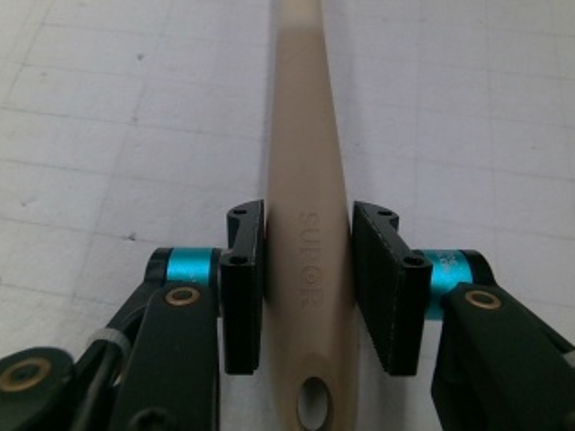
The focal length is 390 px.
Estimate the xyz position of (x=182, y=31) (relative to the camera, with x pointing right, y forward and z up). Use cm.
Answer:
(-4.0, 14.7, 7.0)

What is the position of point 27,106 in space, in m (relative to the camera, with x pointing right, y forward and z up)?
(-0.093, 0.135, 0.039)

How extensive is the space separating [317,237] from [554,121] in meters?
0.10

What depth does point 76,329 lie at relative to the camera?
108 millimetres

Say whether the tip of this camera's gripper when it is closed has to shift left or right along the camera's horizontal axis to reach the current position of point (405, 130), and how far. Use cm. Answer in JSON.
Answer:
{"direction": "right", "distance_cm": 3.4}

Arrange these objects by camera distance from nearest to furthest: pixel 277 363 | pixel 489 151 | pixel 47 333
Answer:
pixel 277 363 → pixel 47 333 → pixel 489 151

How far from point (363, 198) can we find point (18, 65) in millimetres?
136

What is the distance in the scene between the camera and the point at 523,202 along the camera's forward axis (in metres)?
0.12

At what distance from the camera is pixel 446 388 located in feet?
0.22

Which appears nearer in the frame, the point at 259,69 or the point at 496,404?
the point at 496,404

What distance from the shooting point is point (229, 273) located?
69mm

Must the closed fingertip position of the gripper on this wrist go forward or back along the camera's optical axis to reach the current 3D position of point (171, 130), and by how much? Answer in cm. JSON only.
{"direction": "forward", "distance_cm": 1.8}

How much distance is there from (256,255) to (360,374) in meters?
0.05

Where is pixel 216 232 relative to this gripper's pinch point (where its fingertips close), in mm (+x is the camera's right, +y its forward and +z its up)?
(-27, 5, 2)

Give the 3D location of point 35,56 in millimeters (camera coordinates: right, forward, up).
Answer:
(-96, 143, 60)

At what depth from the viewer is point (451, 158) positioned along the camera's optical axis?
12.9 cm

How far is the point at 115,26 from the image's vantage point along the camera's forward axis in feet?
0.48

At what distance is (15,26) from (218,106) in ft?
0.30

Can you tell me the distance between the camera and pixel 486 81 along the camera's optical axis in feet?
0.46

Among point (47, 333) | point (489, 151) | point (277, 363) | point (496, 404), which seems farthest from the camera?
point (489, 151)

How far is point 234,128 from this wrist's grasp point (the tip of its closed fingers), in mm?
47

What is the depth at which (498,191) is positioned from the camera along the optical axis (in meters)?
0.12

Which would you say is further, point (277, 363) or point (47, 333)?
point (47, 333)

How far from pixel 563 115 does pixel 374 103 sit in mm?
64

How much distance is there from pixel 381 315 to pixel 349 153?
66mm

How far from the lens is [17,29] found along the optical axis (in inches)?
5.80
